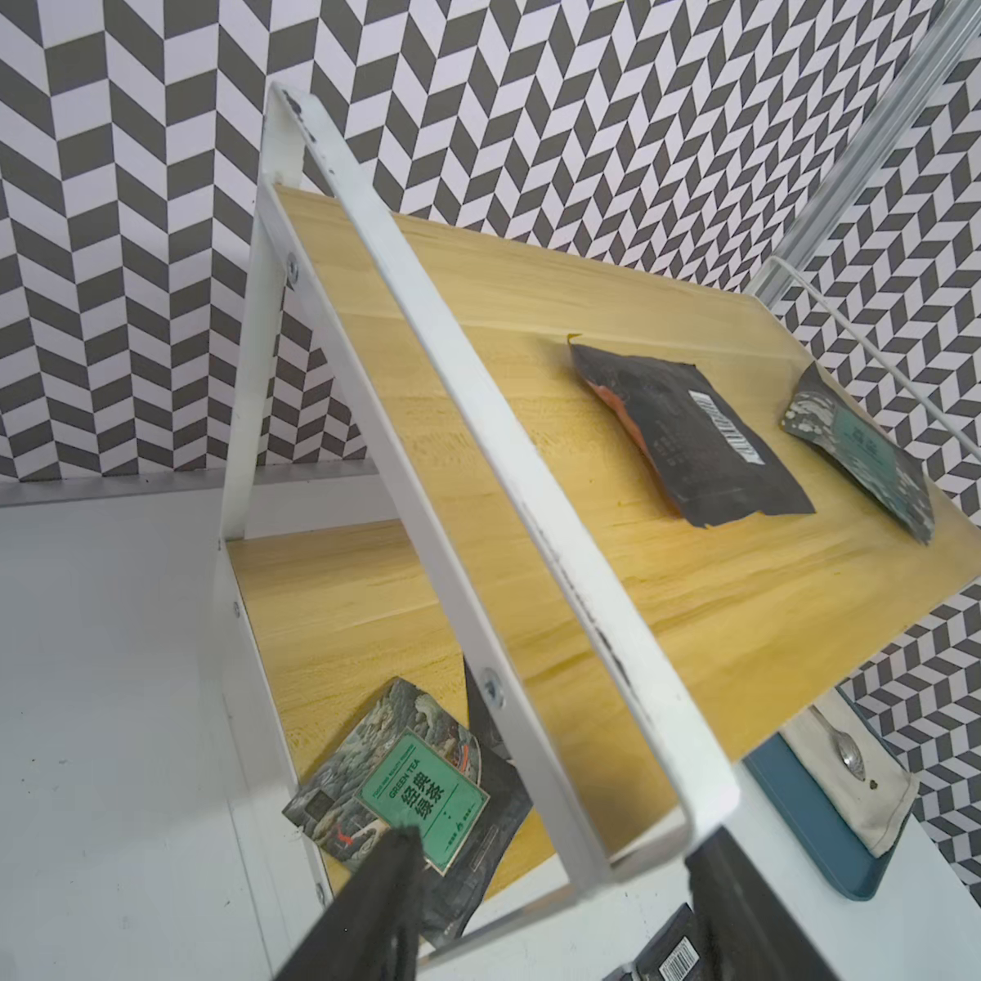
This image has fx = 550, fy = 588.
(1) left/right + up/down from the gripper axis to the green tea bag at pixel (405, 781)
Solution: 5 cm to the left, 12 cm down
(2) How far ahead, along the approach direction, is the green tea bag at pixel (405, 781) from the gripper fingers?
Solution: 10 cm
